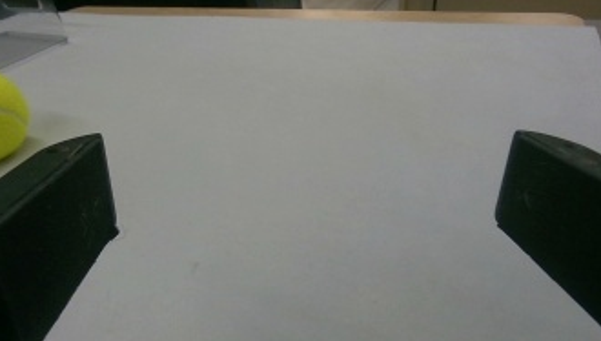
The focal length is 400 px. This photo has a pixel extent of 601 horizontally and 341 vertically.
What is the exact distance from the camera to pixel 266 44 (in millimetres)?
394

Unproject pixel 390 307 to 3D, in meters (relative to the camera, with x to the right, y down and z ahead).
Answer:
(0.034, 0.051, 0.154)

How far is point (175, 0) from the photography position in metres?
1.354

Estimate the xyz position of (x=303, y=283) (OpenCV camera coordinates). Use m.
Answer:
(0.001, 0.046, 0.166)

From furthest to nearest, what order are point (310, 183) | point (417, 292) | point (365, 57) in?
point (365, 57), point (310, 183), point (417, 292)

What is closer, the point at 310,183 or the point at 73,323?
the point at 73,323

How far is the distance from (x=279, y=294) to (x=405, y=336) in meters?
0.050

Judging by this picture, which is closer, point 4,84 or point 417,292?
point 417,292

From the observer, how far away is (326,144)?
9.46 inches

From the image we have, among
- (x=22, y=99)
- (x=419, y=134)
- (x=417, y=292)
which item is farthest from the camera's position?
(x=22, y=99)

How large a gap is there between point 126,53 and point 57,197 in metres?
0.402

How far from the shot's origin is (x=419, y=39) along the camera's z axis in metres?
0.353

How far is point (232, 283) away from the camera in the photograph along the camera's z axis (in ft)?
0.554

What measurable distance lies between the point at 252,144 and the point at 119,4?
113.6 centimetres

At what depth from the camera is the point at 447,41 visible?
342mm

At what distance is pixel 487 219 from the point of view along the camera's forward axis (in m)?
0.182

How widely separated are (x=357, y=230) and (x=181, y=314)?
0.278ft

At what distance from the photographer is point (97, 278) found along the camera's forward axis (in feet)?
0.585

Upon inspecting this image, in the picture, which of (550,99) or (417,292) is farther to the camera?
(550,99)

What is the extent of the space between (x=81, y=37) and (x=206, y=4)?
112.3 cm

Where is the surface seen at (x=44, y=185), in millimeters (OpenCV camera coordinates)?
(-44, 3, 65)

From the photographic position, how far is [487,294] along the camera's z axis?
0.154 m

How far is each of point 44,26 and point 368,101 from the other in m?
0.398
